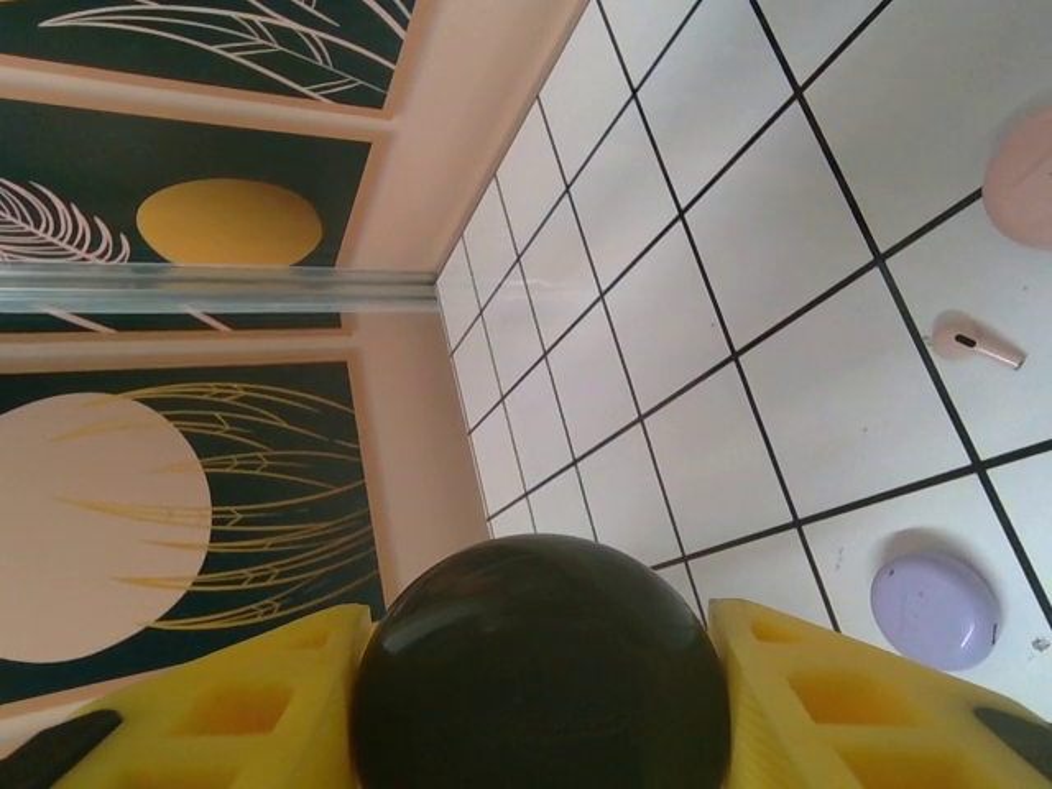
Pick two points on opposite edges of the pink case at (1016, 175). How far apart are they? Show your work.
Physical size ≈ 4.3 cm
Endpoints: (1016, 124), (1016, 242)
Size in pixels = 242 - 124 = 118 px
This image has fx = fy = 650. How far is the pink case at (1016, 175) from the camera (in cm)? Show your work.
Depth = focal length · physical size / size in pixels = 650 · 4.3 / 118 = 23.7 cm
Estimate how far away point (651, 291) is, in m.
0.442
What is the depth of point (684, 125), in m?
0.401
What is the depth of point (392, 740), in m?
0.076
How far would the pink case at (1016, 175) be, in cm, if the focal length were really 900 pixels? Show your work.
Depth = focal length · physical size / size in pixels = 900 · 4.3 / 118 = 32.8 cm
